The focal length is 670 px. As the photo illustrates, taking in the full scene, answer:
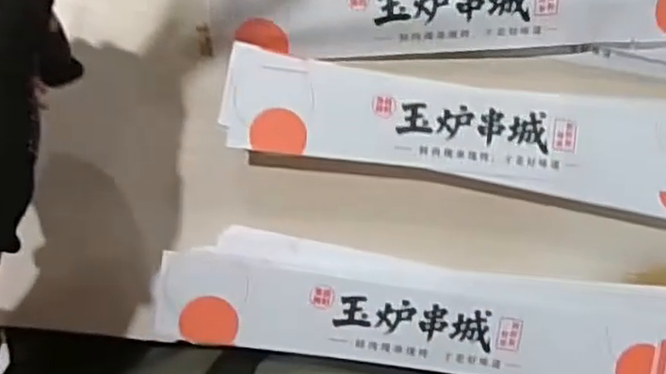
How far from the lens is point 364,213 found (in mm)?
391

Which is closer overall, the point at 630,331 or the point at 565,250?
the point at 630,331

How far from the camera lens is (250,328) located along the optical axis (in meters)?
0.363

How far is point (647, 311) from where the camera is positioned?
14.53 inches

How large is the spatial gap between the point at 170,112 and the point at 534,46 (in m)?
0.216

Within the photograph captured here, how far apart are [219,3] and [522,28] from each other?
17.2 cm

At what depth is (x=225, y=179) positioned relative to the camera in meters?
0.396

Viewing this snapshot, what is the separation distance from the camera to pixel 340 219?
1.278 ft

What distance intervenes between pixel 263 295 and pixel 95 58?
6.41 inches

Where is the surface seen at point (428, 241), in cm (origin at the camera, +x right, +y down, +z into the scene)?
(5.8, 3.3, 39.6)

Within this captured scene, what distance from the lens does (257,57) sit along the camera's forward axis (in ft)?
1.241

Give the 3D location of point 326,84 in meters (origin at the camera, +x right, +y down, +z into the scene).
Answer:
(-0.002, -0.057, 0.381)

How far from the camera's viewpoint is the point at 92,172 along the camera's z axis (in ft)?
1.308

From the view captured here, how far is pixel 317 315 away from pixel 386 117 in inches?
4.61

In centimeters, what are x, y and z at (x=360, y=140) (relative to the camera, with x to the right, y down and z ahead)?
(1.6, -2.5, 37.9)

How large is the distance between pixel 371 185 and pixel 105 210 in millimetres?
153

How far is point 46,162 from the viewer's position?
396 millimetres

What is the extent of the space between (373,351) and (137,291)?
0.467 feet

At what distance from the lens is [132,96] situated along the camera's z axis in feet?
1.303

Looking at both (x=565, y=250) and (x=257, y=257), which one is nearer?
(x=257, y=257)
